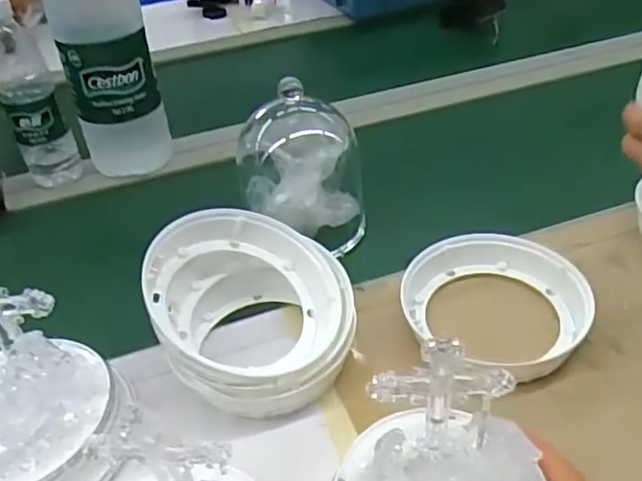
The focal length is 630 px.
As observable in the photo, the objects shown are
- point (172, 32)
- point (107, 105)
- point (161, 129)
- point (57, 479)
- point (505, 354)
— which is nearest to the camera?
point (57, 479)

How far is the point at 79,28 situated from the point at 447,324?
0.506m

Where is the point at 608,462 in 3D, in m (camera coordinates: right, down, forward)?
(0.202, 0.156, 0.440)

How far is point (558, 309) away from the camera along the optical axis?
55.5 centimetres

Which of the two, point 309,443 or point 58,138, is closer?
point 309,443

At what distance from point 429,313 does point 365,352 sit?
67mm

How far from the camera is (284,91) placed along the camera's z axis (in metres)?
0.583

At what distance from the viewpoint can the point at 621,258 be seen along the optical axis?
600 millimetres

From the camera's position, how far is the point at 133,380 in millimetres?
535

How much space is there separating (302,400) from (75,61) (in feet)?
1.471

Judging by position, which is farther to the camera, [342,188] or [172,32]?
[172,32]

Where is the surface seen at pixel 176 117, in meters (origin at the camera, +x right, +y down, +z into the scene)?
(-0.184, -0.156, 0.796)

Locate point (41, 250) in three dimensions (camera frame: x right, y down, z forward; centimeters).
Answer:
(-33.2, 1.2, 74.5)

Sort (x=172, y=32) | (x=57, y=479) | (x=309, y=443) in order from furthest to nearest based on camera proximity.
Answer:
(x=172, y=32), (x=309, y=443), (x=57, y=479)

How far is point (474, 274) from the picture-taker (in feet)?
1.950

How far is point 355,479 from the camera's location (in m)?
0.415

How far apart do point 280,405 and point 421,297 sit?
169 millimetres

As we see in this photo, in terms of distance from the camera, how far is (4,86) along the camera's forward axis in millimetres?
685

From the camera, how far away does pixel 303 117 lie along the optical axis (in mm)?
618

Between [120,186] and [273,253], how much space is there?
311 millimetres

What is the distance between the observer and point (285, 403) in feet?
1.597

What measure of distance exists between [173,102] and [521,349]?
1.683 ft

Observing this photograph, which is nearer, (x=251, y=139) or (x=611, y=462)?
(x=611, y=462)
